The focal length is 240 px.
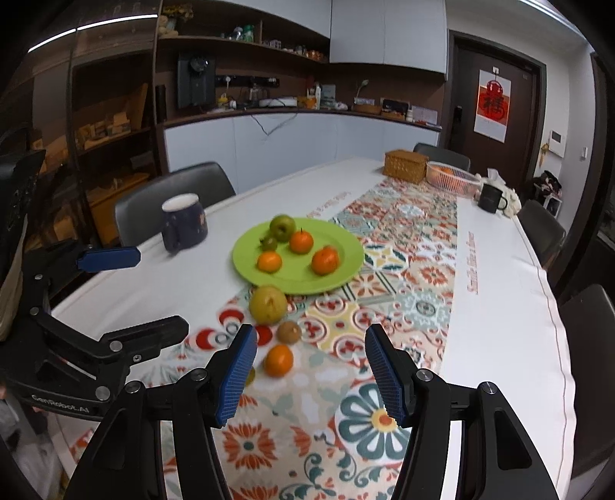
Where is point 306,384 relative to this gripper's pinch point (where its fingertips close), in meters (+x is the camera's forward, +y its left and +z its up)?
(0.102, 0.005, -0.091)

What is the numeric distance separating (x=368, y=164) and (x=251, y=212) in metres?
0.744

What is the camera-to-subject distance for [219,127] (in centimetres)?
97.8

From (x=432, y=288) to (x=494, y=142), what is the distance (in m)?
2.270

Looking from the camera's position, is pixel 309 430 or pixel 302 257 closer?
pixel 309 430

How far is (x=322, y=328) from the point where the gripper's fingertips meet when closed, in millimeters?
170

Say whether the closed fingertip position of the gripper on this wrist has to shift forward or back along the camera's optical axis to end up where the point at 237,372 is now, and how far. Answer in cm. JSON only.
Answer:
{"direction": "back", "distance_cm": 4.0}

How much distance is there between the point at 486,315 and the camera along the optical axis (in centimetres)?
30.5

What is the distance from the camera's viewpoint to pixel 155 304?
305 mm

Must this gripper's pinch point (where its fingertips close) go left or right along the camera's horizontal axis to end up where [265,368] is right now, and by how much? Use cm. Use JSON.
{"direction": "left", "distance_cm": 4.9}

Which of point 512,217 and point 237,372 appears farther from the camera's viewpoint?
point 512,217

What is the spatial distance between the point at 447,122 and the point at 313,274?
2.165m

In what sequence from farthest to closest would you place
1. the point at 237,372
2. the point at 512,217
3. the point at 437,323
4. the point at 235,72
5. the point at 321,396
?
the point at 235,72 > the point at 512,217 > the point at 437,323 > the point at 321,396 > the point at 237,372

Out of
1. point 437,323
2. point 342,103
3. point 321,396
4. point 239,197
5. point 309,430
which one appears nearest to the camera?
point 309,430

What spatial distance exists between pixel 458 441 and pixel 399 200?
65.4 cm

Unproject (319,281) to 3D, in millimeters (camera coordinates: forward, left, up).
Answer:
(342, -12, -24)

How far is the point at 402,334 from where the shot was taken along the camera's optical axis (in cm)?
28.6

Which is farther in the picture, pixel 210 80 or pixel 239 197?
pixel 210 80

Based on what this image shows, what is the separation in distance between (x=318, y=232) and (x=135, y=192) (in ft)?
1.524

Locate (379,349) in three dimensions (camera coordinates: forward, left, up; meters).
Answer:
(0.098, -0.031, -0.037)

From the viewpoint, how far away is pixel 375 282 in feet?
1.207

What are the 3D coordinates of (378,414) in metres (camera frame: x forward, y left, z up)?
(0.201, -0.069, -0.153)

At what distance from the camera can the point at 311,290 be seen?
31.9 cm

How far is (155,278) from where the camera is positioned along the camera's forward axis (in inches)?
13.84

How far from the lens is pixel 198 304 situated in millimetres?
315

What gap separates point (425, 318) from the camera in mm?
307

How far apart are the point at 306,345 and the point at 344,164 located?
0.934 metres
